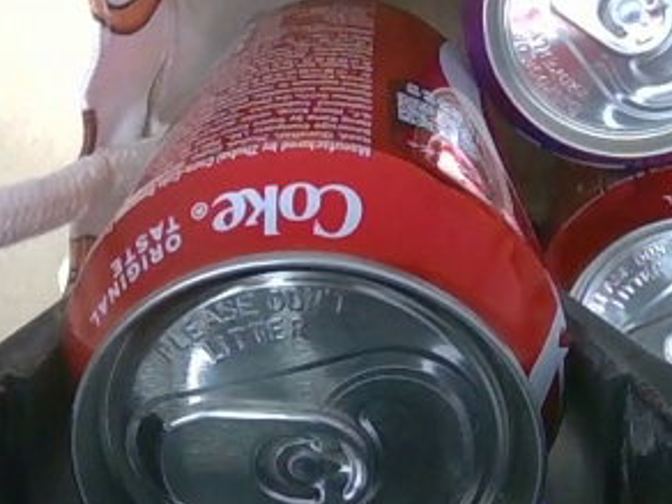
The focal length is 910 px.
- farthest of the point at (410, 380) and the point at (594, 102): The point at (594, 102).
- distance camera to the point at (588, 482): 5in.
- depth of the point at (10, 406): 4in.
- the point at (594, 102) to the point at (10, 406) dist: 5in.
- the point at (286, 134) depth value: 4in.
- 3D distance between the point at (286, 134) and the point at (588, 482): 2in.
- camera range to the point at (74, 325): 4in.
